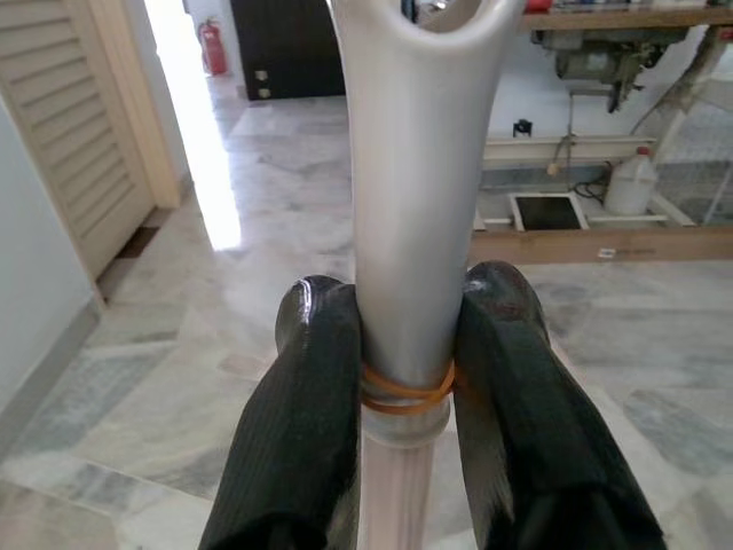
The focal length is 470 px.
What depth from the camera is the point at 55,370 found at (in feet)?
3.734

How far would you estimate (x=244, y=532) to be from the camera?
7.1 centimetres

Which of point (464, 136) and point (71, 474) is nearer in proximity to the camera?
point (464, 136)

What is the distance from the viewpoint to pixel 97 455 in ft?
3.203

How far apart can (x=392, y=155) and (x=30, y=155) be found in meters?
1.304

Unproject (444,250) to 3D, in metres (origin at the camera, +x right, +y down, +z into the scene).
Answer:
(0.012, -0.004, 0.077)

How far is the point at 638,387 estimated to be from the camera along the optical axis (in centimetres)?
108.3

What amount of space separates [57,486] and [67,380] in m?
0.303

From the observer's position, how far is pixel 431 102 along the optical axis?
6.3 centimetres

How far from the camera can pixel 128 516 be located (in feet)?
2.870

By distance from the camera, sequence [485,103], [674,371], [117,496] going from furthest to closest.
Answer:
1. [674,371]
2. [117,496]
3. [485,103]

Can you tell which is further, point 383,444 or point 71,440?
point 71,440

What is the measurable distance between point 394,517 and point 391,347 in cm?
6.7

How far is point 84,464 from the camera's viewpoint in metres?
0.960

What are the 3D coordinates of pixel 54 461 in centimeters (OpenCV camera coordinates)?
(-66.3, 39.1, 96.9)

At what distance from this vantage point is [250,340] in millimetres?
1253

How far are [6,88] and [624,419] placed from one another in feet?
5.218

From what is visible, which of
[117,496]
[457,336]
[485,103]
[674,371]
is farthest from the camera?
[674,371]

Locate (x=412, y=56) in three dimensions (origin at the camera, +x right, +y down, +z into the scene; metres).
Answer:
(0.005, -0.027, 0.059)

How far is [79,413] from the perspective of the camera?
1.067m

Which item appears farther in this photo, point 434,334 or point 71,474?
point 71,474
